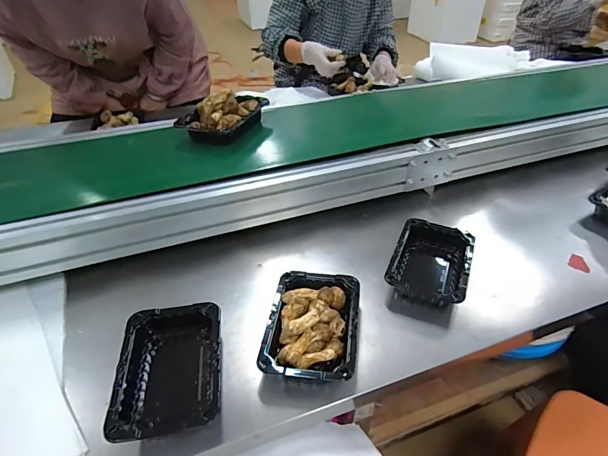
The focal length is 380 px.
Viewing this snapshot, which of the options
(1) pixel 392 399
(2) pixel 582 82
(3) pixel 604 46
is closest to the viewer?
(1) pixel 392 399

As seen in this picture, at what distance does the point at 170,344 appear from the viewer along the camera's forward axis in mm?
565

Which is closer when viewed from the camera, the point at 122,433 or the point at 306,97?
the point at 122,433

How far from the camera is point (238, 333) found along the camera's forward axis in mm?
582

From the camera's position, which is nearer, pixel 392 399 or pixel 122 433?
pixel 122 433

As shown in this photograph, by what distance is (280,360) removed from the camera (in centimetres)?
51.5

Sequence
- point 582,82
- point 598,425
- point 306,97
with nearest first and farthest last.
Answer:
point 598,425
point 306,97
point 582,82

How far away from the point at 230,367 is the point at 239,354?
24 millimetres

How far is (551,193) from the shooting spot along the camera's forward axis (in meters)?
0.852

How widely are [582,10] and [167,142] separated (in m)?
1.799

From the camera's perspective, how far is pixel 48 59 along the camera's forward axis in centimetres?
113.2

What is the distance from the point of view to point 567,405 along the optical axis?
619mm

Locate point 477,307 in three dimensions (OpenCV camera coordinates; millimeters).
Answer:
(283, 130, 599)

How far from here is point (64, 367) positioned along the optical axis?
53.6 centimetres

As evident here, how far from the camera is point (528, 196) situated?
850mm

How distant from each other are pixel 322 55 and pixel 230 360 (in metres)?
1.024

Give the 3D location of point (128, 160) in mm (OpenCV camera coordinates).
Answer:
(-368, -137, 850)

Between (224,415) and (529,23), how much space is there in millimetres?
2153

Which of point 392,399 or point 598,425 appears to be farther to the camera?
point 392,399

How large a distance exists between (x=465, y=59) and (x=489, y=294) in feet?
3.476

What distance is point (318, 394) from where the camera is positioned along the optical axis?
19.10 inches

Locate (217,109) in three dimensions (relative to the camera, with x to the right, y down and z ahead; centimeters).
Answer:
(-17.7, -24.0, 83.5)

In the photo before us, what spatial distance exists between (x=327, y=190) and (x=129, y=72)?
0.851m
